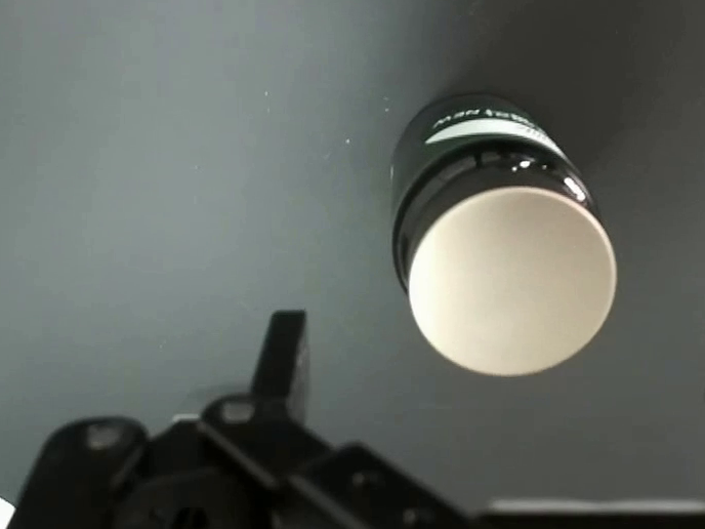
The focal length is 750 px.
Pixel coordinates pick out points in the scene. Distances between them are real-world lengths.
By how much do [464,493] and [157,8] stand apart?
264 mm

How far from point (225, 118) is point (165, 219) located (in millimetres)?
53

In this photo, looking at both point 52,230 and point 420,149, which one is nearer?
point 420,149

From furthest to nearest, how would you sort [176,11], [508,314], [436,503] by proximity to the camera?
1. [176,11]
2. [508,314]
3. [436,503]

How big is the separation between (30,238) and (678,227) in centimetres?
27.8

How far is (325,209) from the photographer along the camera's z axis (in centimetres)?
31.8

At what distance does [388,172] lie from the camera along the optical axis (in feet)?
1.016

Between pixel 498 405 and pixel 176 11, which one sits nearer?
pixel 176 11

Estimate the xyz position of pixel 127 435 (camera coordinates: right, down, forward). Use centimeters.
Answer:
(-3.2, 2.4, 10.9)

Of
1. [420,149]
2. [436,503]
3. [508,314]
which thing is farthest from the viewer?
[420,149]

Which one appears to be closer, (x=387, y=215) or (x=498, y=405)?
(x=387, y=215)

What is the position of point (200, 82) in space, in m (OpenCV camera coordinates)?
(-0.060, -0.072, 0.299)

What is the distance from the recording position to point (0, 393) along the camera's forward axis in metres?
0.364

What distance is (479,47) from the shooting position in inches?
11.36

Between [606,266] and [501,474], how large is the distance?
0.207m

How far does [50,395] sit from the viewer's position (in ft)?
1.190

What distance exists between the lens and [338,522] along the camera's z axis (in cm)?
8.5

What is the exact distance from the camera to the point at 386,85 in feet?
0.971

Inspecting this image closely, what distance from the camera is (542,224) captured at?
188 mm

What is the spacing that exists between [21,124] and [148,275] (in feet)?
0.263

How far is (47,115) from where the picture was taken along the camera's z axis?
0.307 m

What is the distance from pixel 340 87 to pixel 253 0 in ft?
0.151

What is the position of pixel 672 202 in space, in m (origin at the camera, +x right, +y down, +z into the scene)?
(0.133, -0.026, 0.309)
